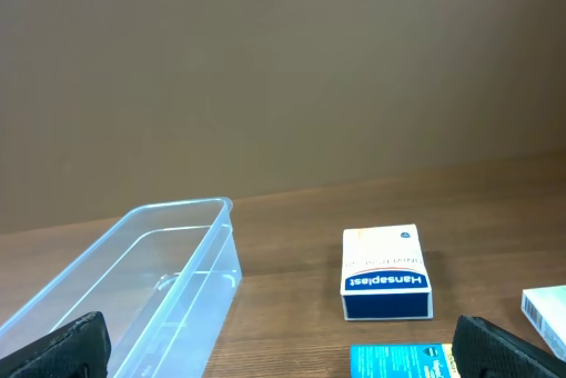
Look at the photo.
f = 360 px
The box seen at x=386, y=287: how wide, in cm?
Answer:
about 7.6 cm
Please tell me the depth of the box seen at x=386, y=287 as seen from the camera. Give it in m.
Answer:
about 0.320 m
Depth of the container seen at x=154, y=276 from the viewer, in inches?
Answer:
about 17.5 in
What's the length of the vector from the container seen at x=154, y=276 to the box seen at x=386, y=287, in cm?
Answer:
about 28.2 cm
